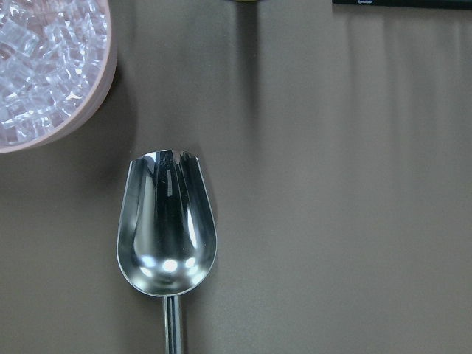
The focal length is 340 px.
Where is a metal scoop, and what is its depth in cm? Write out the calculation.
Position in the image: (166, 247)
Endpoints: (117, 252), (215, 252)
Span in the image = 215 - 117 = 98 px
Actual span ≈ 9.7 cm
Depth = focal length * actual span / span in the image = 340 * 9.7 / 98 = 33.7 cm
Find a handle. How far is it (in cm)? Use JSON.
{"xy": [171, 302], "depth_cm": 33.1}
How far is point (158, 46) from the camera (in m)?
0.38
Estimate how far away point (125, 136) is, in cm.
37.7
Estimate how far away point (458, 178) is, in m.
0.39
